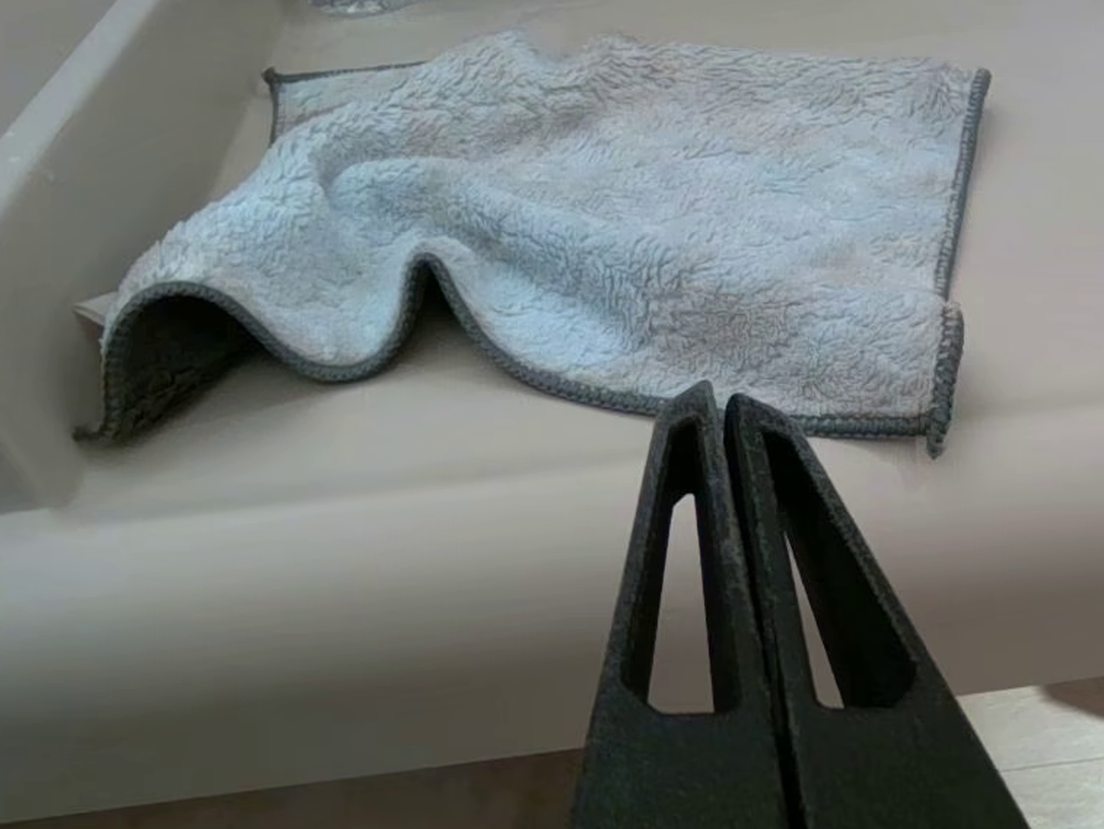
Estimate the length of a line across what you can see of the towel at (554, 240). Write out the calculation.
True size ≈ 21.4 cm
Endpoints: (167, 234), (955, 248)
Size in pixels = sqrt((955 - 167)^2 + (248 - 234)^2) = 788 px
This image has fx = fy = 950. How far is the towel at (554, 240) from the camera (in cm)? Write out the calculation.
Depth = focal length * true size / size in pixels = 950 * 21.4 / 788 = 25.8 cm
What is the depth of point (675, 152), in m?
0.32
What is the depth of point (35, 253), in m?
0.23
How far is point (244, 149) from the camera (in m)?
0.34
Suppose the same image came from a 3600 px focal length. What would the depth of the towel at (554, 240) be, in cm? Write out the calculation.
Depth = focal length * true size / size in pixels = 3600 * 21.4 / 788 = 97.8 cm
